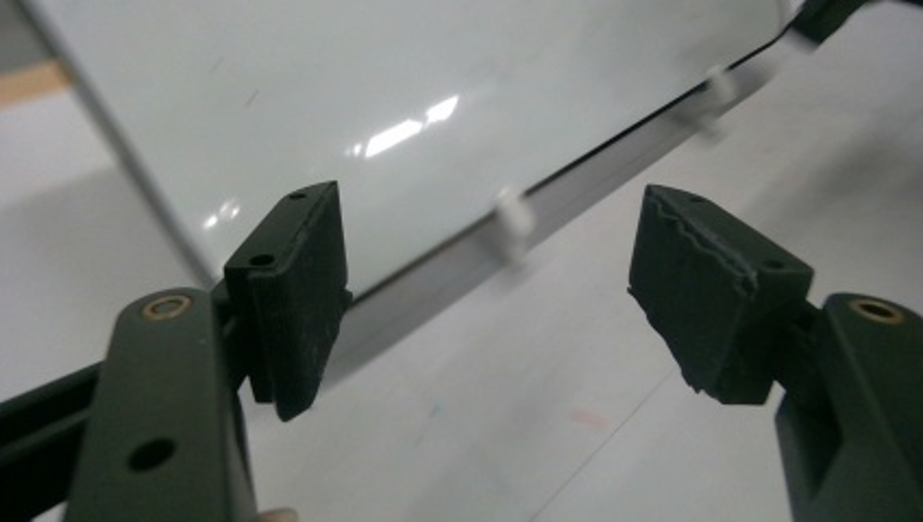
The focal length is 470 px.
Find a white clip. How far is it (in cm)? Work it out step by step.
Pixel: (514, 212)
Edges: (500, 227), (534, 221)
Span in pixels = √((534 − 500)² + (227 − 221)²) = 35 px
True span ≈ 1.5 cm
Distance from the camera = focal length × true span / span in pixels = 470 × 1.5 / 35 = 20.1 cm
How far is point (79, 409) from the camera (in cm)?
6.6
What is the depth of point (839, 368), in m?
0.06
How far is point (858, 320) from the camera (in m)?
0.07
